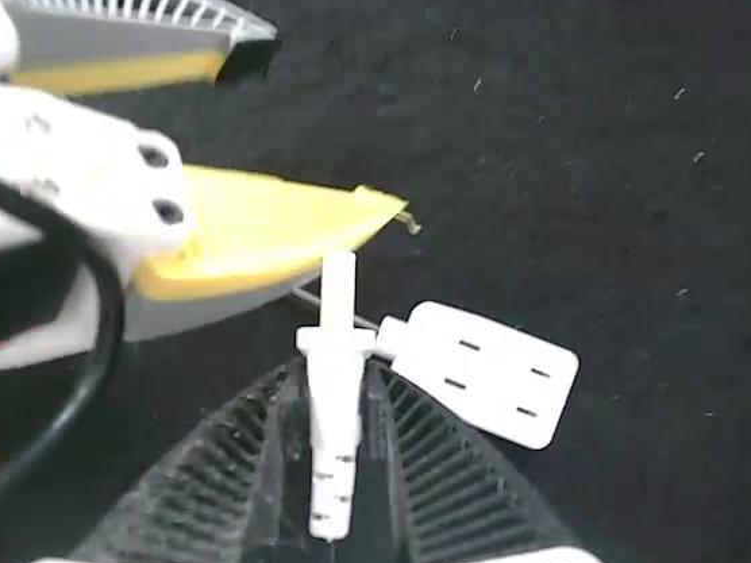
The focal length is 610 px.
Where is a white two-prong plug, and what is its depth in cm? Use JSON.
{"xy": [337, 347], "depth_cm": 12.4}
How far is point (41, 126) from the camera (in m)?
0.079
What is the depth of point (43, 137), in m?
0.079
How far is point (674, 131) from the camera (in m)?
0.201
